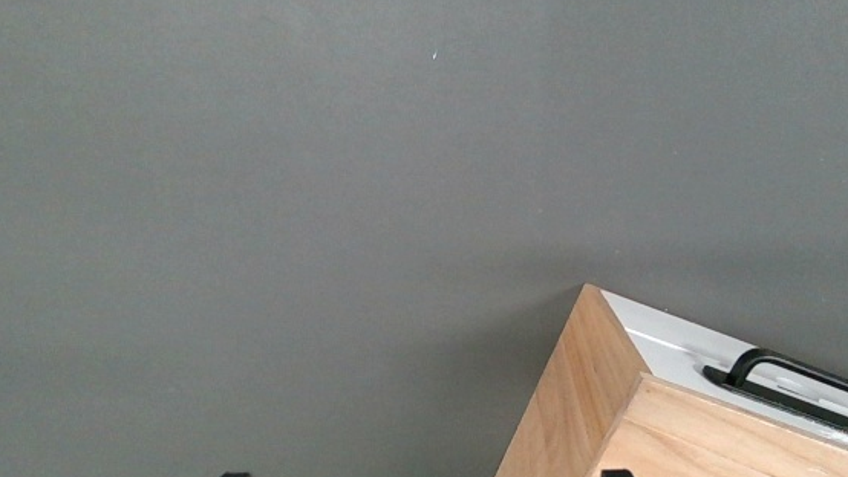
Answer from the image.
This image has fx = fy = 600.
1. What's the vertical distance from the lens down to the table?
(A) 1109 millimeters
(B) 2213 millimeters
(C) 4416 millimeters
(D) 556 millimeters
(D) 556 millimeters
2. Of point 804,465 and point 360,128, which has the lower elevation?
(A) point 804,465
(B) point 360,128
(B) point 360,128
